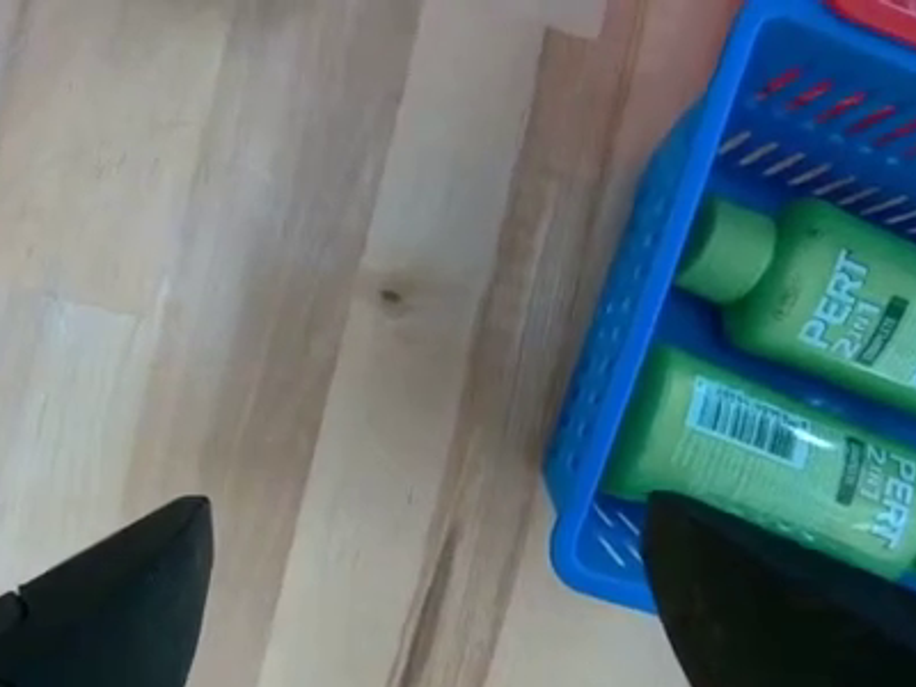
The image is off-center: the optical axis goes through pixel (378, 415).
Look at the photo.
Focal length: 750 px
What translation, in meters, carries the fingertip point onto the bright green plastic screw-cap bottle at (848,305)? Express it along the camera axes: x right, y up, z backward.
(0.097, 0.042, -0.057)

